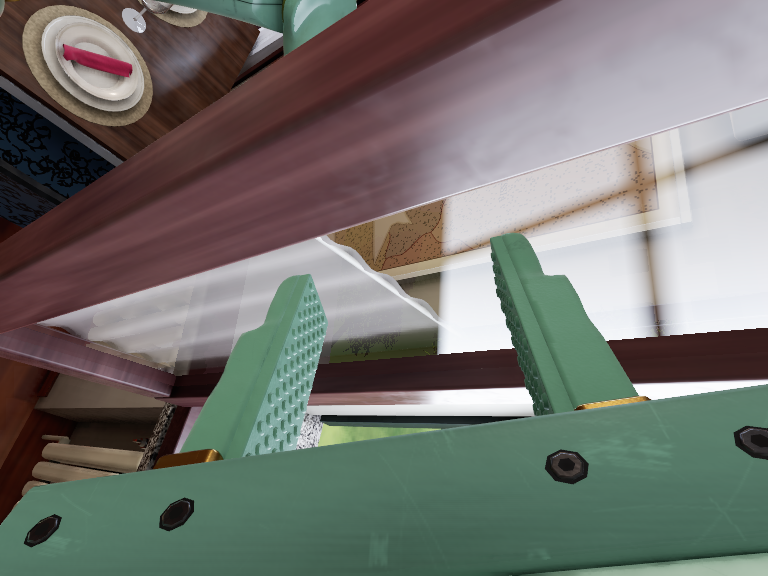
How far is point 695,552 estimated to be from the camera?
46 mm

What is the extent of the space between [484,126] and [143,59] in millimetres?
1609

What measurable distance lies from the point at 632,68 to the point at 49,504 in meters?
0.187

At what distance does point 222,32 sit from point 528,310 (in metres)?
1.949

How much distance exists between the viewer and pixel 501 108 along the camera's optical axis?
6.99 inches

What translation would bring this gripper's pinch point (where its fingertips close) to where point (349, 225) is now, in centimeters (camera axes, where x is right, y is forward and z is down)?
(-2.6, 11.5, -3.3)

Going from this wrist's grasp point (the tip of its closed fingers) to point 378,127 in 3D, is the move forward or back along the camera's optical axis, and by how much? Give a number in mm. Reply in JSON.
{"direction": "forward", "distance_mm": 43}

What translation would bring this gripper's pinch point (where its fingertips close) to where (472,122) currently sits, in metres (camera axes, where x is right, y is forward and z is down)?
(0.028, 0.033, -0.063)

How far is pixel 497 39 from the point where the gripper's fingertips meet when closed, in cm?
8.3

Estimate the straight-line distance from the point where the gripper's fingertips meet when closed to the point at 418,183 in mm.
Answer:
87

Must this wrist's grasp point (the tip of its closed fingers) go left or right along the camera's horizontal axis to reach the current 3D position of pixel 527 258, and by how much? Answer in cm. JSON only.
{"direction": "right", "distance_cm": 3.1}

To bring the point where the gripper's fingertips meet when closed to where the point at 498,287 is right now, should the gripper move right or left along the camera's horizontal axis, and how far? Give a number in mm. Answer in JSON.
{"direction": "right", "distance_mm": 28}

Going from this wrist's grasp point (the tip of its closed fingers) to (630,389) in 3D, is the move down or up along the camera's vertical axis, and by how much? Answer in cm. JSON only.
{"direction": "down", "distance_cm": 1.9}

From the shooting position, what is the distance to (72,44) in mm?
1272

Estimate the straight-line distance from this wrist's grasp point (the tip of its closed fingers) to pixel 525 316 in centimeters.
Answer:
5.4

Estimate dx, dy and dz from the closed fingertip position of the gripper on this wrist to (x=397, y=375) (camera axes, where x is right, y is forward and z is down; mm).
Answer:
(11, 480, 118)

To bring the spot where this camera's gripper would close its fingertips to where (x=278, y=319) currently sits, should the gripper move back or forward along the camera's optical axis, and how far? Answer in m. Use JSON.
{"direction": "back", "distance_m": 0.023}

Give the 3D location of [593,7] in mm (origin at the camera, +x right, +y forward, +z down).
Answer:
(61, 139, -82)

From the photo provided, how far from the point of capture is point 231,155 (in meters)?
0.228

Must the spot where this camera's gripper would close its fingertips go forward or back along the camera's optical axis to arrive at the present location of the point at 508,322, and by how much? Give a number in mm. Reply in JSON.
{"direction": "back", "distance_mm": 25}
